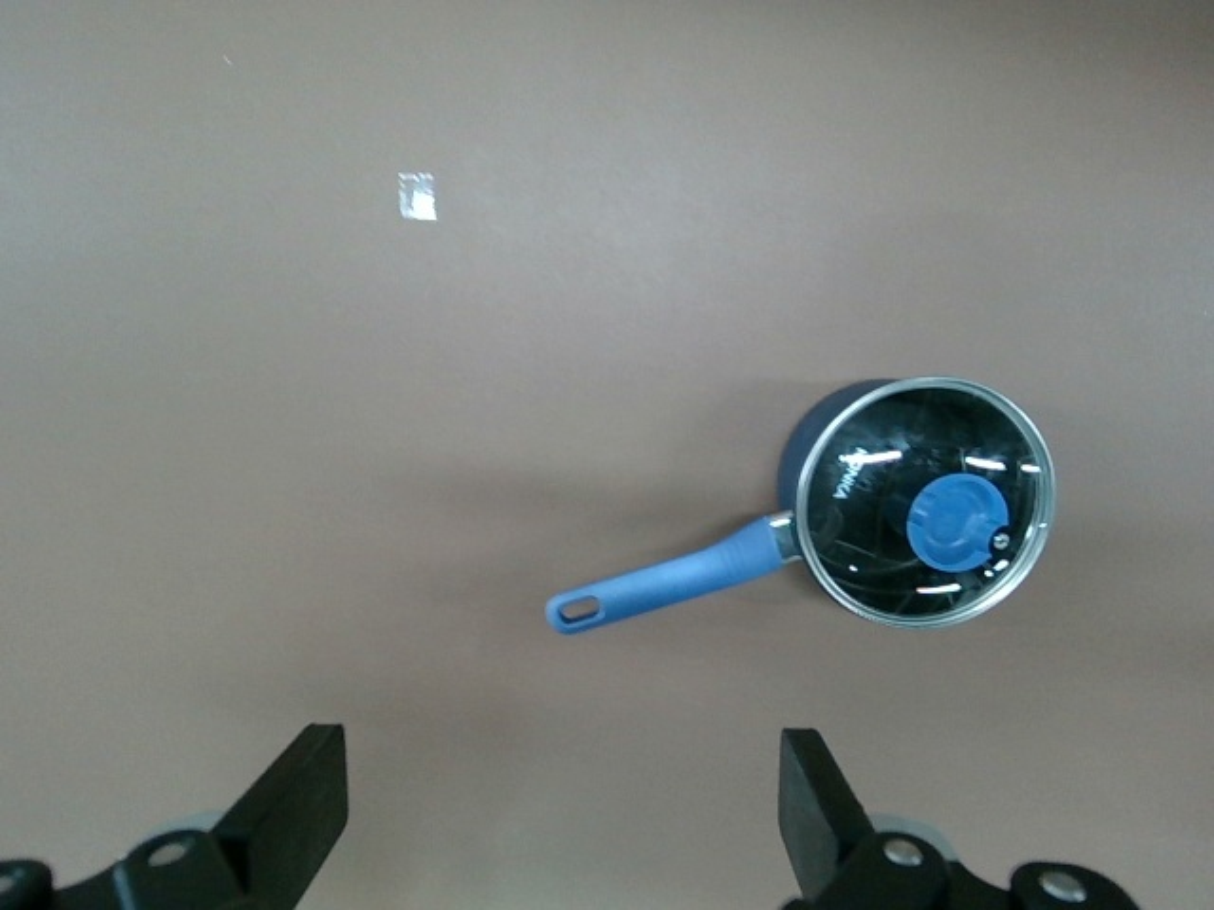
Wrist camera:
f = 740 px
Q: Suppose the length of the lid minus the length of the blue knob came out below zero. Must something have gone wrong?
A: Yes
Q: Centered and lined up on top of the blue knob, would the lid extend past both ends of it?
A: Yes
Q: Swinging the camera right or left: which one points it more at the lid?
A: Right
